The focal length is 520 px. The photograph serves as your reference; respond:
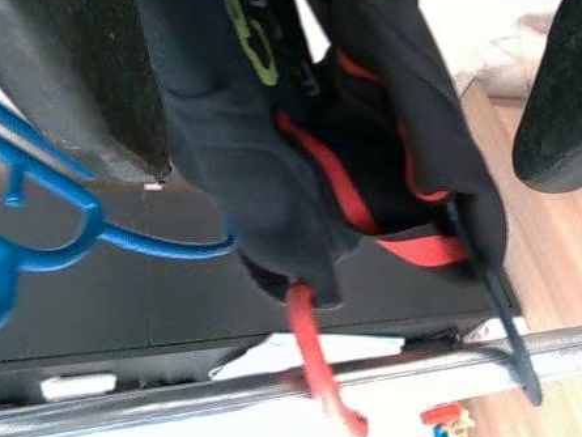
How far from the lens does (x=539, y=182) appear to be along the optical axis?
9.3cm

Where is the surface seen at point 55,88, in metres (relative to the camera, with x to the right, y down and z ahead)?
(-0.029, -0.016, 0.067)

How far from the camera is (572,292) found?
0.985 m

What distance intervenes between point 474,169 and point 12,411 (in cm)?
16.3

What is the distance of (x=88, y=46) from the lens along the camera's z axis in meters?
0.070

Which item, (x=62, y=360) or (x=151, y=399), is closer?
(x=151, y=399)

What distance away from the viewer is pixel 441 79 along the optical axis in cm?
18.3

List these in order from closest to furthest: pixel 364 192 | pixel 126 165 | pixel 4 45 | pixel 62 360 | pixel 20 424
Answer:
1. pixel 4 45
2. pixel 126 165
3. pixel 20 424
4. pixel 364 192
5. pixel 62 360

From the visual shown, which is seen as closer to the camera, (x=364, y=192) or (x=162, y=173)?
(x=162, y=173)

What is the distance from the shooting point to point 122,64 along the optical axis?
0.268 ft

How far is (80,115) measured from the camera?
0.233 ft

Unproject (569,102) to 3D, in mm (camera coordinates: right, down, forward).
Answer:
(45, -19, 81)

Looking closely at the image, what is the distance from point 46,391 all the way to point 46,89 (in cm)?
96.6

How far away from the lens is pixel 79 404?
0.154 m

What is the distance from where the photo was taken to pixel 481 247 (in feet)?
0.627

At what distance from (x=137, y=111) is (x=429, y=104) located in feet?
0.390

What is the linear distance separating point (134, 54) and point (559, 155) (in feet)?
0.239

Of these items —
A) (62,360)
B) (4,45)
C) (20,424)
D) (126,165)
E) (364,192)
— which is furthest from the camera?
(62,360)

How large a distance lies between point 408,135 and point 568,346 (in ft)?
0.360

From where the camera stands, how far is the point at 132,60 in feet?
0.286

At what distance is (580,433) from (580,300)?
263 millimetres

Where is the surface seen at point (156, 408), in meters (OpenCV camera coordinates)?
(-0.039, 0.055, 0.154)

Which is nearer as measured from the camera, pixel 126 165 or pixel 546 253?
pixel 126 165
